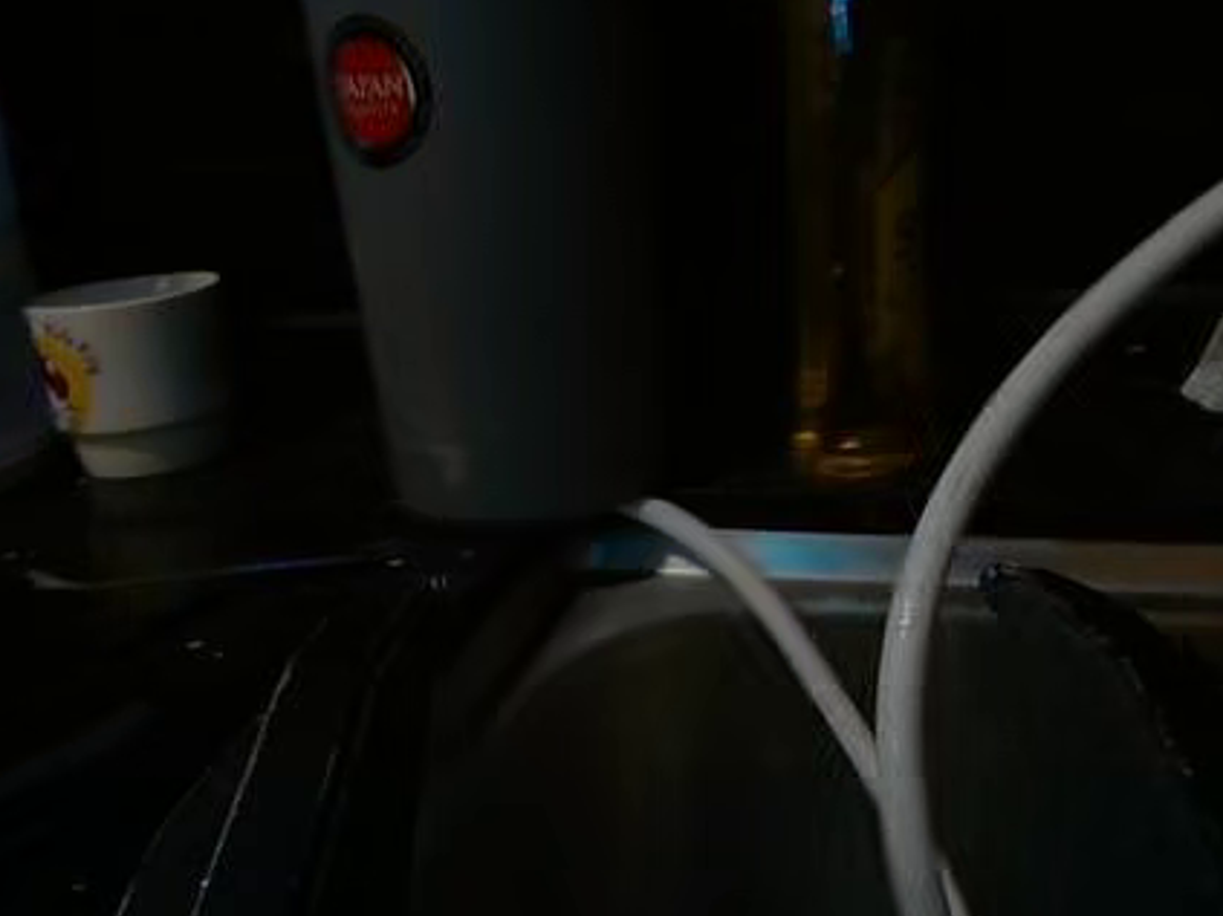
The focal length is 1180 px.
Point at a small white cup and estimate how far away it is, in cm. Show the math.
Pixel: (125, 368)
Endpoints: (47, 389), (222, 367)
Apparent size = √((222 - 47)² + (389 - 367)²) = 176 px
Physical size ≈ 7.4 cm
Distance = focal length · physical size / apparent size = 1180 · 7.4 / 176 = 49.6 cm
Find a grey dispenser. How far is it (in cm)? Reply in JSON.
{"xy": [487, 195], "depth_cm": 39.3}
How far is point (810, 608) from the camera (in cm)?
42.7
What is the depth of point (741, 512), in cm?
45.0
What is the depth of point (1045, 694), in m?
0.093
